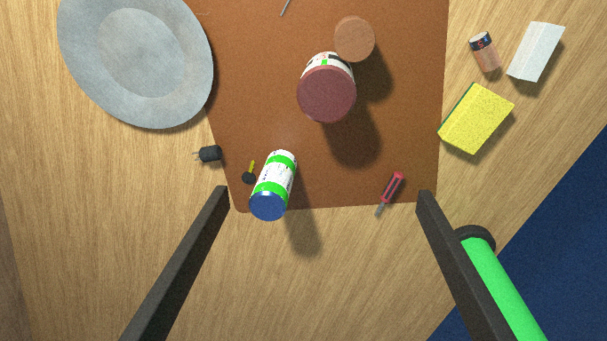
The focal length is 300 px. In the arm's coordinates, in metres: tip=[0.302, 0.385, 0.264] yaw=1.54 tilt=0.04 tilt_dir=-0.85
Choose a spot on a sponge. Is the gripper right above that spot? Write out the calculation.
Sponge: at (474, 118)
Spot straight below the gripper: (330, 87)
Gap right in the image ~ 0.213 m
Gap up in the image ~ -0.062 m
Image right, in the arm's axes = (cos(yaw), sin(yaw)) = (cos(1.54), sin(1.54)) = (0.031, 1.000)
Image up, in the arm's axes = (-sin(yaw), cos(yaw)) = (-1.000, 0.031)
Move = gap right * image right + gap up * image up = 0.213 * (0.031, 1.000) + (-0.062) * (-1.000, 0.031) = (0.069, 0.211) m
Goal = tip + move = (0.302, 0.385) + (0.069, 0.211) = (0.371, 0.596) m
Distance to move = sqrt(0.069**2 + 0.211**2) = 0.222 m
Lined up (within 0.02 m)? 0.222 >= 0.02, so no
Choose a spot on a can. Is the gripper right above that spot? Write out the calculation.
Can: at (326, 89)
Spot straight below the gripper: (330, 87)
Gap right in the image ~ -0.005 m
Gap up in the image ~ -0.002 m
Image right, in the arm's axes = (cos(yaw), sin(yaw)) = (cos(1.54), sin(1.54)) = (0.031, 1.000)
Image up, in the arm's axes = (-sin(yaw), cos(yaw)) = (-1.000, 0.031)
Move = gap right * image right + gap up * image up = -0.005 * (0.031, 1.000) + (-0.002) * (-1.000, 0.031) = (0.002, -0.005) m
Goal = tip + move = (0.302, 0.385) + (0.002, -0.005) = (0.304, 0.380) m
Distance to move = sqrt(0.002**2 + (-0.005)**2) = 0.005 m
Lined up (within 0.02 m)? 0.005 < 0.02, so yes
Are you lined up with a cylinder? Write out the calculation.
Cylinder: at (354, 39)
Spot straight below the gripper: (330, 87)
Gap right in the image ~ 0.026 m
Gap up in the image ~ 0.051 m
Image right, in the arm's axes = (cos(yaw), sin(yaw)) = (cos(1.54), sin(1.54)) = (0.031, 1.000)
Image up, in the arm's axes = (-sin(yaw), cos(yaw)) = (-1.000, 0.031)
Move = gap right * image right + gap up * image up = 0.026 * (0.031, 1.000) + 0.051 * (-1.000, 0.031) = (-0.050, 0.028) m
Goal = tip + move = (0.302, 0.385) + (-0.050, 0.028) = (0.252, 0.413) m
Distance to move = sqrt((-0.050)**2 + 0.028**2) = 0.057 m
Lined up (within 0.02 m)? 0.057 >= 0.02, so no
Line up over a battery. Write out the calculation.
Battery: at (485, 51)
Spot straight below the gripper: (330, 87)
Gap right in the image ~ 0.210 m
Gap up in the image ~ 0.031 m
Image right, in the arm's axes = (cos(yaw), sin(yaw)) = (cos(1.54), sin(1.54)) = (0.031, 1.000)
Image up, in the arm's axes = (-sin(yaw), cos(yaw)) = (-1.000, 0.031)
Move = gap right * image right + gap up * image up = 0.210 * (0.031, 1.000) + 0.031 * (-1.000, 0.031) = (-0.024, 0.211) m
Goal = tip + move = (0.302, 0.385) + (-0.024, 0.211) = (0.278, 0.596) m
Distance to move = sqrt((-0.024)**2 + 0.211**2) = 0.212 m
Lined up to begin with (within 0.02 m)? 0.212 >= 0.02, so no
